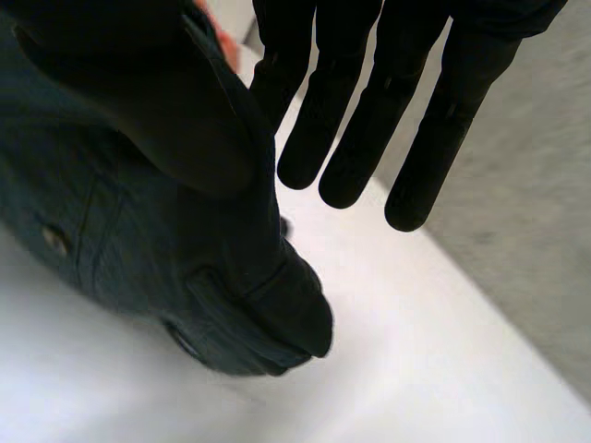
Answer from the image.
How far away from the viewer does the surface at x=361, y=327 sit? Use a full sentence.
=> The distance between the camera and the surface at x=361, y=327 comes out to 0.432 metres.
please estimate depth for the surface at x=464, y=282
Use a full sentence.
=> The camera sees the surface at x=464, y=282 at a depth of 0.657 metres.
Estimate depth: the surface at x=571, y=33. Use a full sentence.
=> The surface at x=571, y=33 appears at a camera distance of 0.521 metres.
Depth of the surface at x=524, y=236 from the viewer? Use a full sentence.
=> The distance between the lens and the surface at x=524, y=236 is 0.590 metres.
